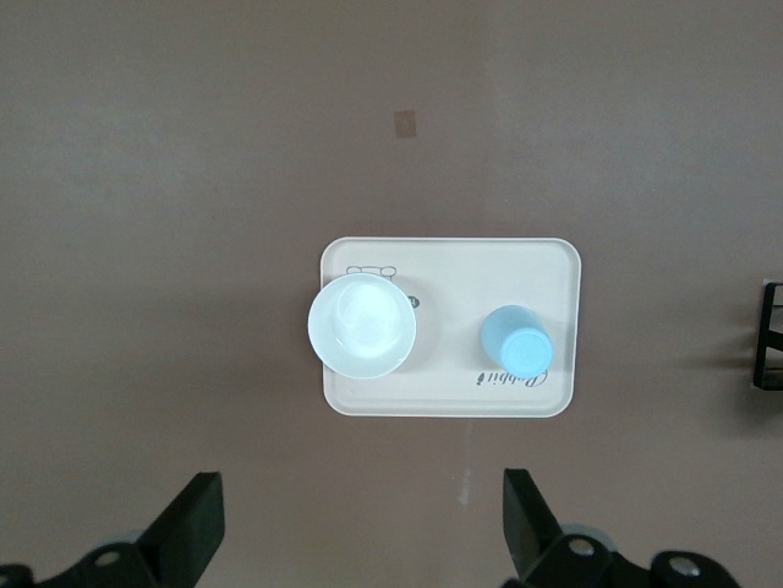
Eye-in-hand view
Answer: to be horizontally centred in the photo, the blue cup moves left.
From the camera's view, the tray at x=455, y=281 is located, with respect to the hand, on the right.
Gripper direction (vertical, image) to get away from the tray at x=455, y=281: down.
